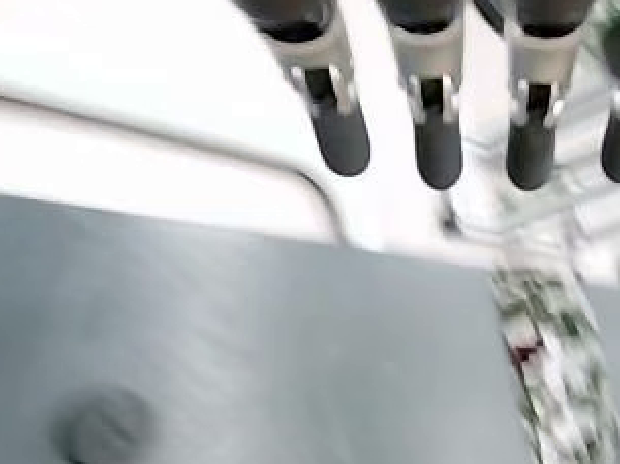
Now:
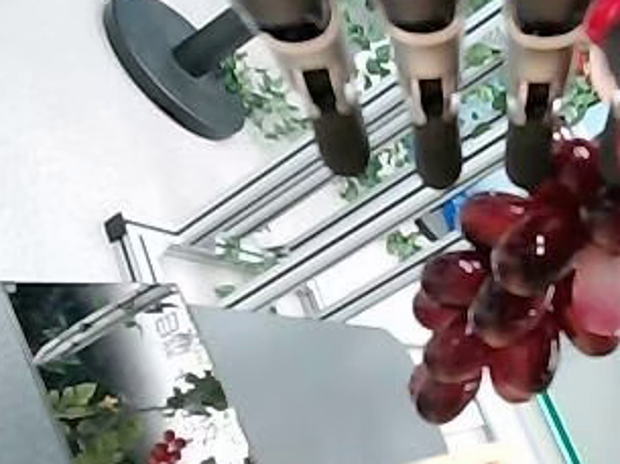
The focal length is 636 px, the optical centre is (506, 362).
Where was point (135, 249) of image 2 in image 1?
hidden
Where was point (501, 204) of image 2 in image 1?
moved
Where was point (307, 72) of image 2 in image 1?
on the gripper
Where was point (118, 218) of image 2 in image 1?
hidden
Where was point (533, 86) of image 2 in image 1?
on the gripper
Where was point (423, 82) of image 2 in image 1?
on the gripper
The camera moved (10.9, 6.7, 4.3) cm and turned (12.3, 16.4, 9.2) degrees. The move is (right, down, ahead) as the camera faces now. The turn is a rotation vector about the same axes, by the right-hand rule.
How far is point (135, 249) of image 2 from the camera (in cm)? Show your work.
In image 1: hidden, so can't triangulate
Estimated depth ~ 107.2 cm
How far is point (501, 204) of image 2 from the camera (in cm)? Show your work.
In image 1: it moved, so can't triangulate
Estimated depth ~ 16.8 cm
